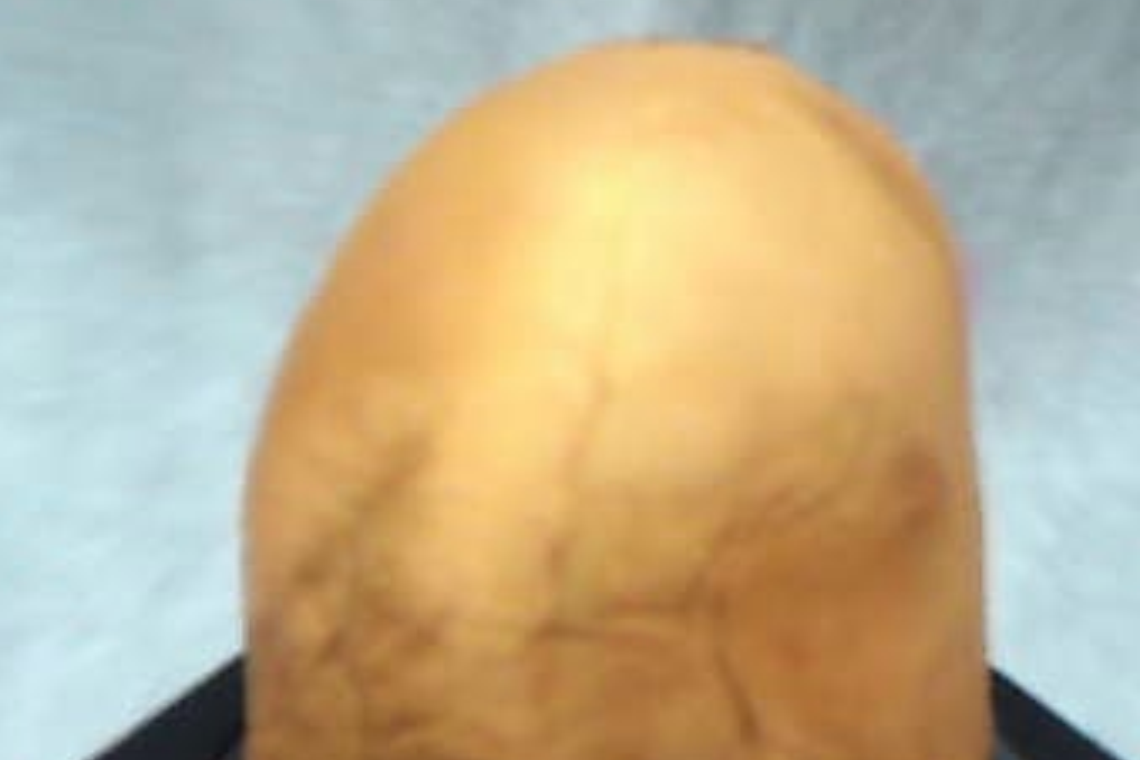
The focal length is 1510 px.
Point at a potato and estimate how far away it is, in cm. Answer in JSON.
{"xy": [623, 728], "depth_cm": 8.4}
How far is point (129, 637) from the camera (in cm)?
22.3
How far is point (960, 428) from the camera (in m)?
0.099
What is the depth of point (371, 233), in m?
0.096
